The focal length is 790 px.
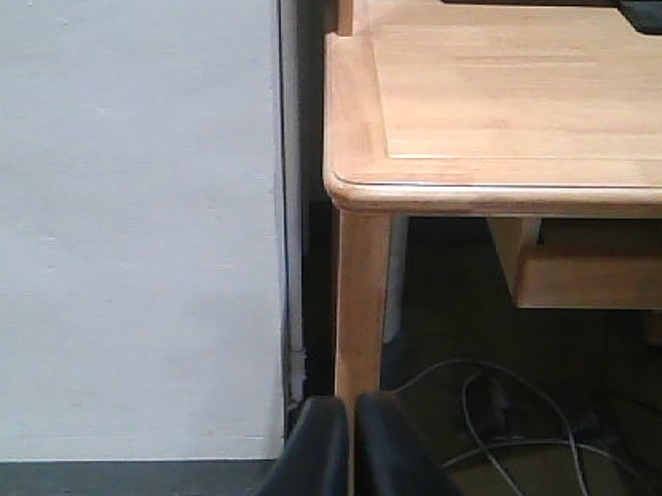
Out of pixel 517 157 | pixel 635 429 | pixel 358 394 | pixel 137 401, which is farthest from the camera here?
pixel 635 429

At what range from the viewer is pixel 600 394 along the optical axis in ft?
4.644

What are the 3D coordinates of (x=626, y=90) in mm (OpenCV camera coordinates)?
(254, -136, 678)

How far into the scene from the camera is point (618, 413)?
4.524 feet

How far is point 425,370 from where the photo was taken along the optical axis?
1460mm

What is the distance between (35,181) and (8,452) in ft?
1.456

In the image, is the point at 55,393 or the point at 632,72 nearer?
the point at 632,72

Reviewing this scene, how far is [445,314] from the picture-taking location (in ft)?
5.247

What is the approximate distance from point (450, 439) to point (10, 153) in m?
0.840

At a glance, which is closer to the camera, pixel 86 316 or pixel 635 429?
pixel 86 316

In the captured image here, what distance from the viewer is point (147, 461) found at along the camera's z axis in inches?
44.10

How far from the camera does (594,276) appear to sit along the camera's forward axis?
587mm

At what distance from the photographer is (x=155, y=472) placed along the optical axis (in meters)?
1.131

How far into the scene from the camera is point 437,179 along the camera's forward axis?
1.793ft

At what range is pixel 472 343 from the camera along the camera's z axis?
152.9 cm

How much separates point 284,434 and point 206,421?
0.360ft

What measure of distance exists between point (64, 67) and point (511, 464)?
35.99 inches

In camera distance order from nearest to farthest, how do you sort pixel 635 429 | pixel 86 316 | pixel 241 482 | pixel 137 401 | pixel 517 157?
pixel 517 157 → pixel 86 316 → pixel 137 401 → pixel 241 482 → pixel 635 429

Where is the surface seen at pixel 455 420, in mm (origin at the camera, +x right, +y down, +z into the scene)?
(216, 299, 1364)

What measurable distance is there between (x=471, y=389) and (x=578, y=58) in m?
0.808

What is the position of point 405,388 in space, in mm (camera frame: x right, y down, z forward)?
(136, 255, 1427)

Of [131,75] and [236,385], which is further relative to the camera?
[236,385]

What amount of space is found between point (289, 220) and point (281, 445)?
0.363 meters
